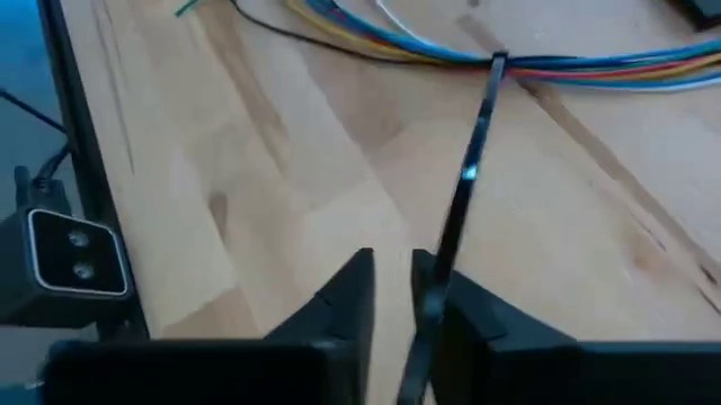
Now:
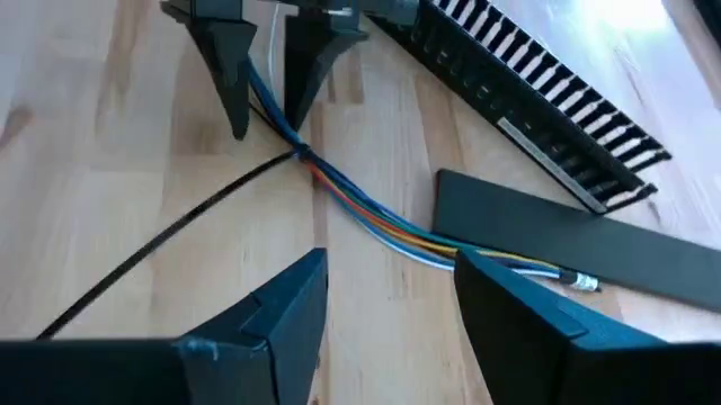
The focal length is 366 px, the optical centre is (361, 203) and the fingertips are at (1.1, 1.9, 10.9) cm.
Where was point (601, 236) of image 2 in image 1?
out of view
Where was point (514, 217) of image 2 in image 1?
out of view
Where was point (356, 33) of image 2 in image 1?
out of view
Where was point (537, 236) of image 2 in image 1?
out of view
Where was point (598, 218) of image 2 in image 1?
out of view
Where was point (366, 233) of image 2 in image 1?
[624, 94]
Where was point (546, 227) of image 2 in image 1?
out of view
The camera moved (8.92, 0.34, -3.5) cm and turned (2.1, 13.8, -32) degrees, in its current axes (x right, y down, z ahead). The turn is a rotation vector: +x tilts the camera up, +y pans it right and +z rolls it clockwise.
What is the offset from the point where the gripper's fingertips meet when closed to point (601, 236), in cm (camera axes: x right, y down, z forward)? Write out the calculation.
In image 1: out of view, so can't triangulate
Estimated depth ≈ 27.6 cm
Right of the camera = (x - centre x) * depth / focal length = (601 - 361) * 27.6 / 366 = 18.1 cm
Down from the camera = (y - centre y) * depth / focal length = (236 - 203) * 27.6 / 366 = 2.5 cm
From the fingertips = (right, down, depth) - fingertips = (18.1, 2.5, 27.6) - (1.1, 1.9, 10.9) = (17.0, 0.6, 16.7) cm
Between the fingers? no
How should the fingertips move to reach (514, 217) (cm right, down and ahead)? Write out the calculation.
In image 1: out of view, so can't triangulate
Estimated depth ≈ 26.3 cm
Right of the camera = (x - centre x) * depth / focal length = (514 - 361) * 26.3 / 366 = 11.0 cm
Down from the camera = (y - centre y) * depth / focal length = (217 - 203) * 26.3 / 366 = 1.0 cm
From the fingertips = (right, down, depth) - fingertips = (11.0, 1.0, 26.3) - (1.1, 1.9, 10.9) = (9.9, -0.9, 15.4) cm
Between the fingers? no
